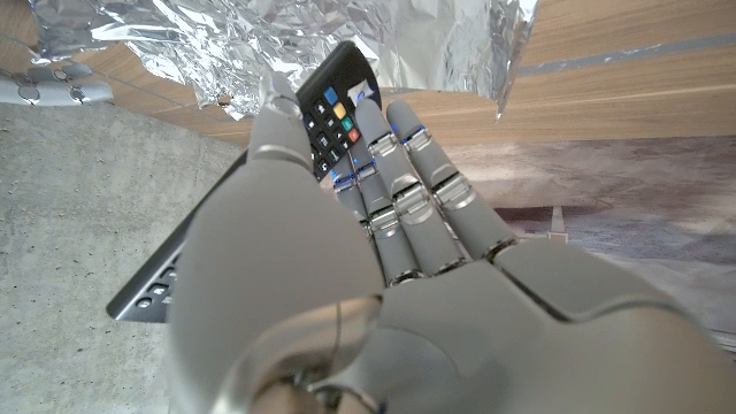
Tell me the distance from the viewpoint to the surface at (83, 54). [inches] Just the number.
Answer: 16.4
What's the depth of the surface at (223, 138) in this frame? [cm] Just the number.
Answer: 85.3
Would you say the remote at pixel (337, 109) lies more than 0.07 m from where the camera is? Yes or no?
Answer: Yes.
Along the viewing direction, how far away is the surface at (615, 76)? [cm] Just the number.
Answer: 29.6
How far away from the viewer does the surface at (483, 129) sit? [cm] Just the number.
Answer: 49.3
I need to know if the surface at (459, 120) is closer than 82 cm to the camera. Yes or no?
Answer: Yes.
